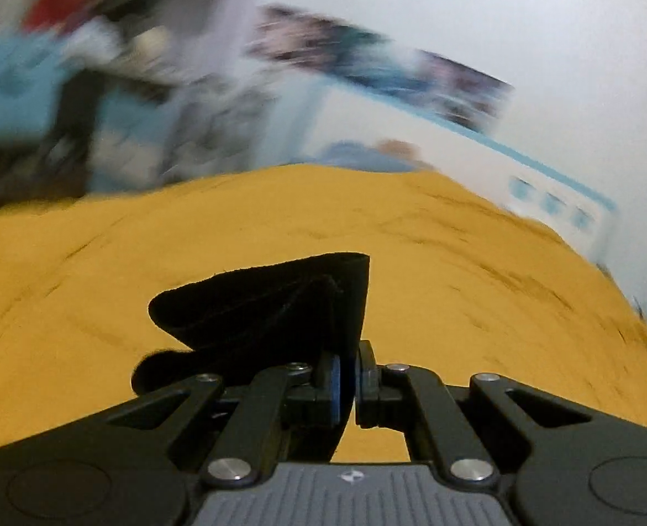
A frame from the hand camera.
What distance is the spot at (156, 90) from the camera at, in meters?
Close to 1.730m.

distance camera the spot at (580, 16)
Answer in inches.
Approximately 57.2in.

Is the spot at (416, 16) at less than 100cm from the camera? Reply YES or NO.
NO

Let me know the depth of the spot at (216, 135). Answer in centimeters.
185.0cm, roughly.

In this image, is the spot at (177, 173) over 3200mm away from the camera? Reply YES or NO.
NO

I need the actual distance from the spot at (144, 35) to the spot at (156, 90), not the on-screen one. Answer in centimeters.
Estimated: 29.2cm.

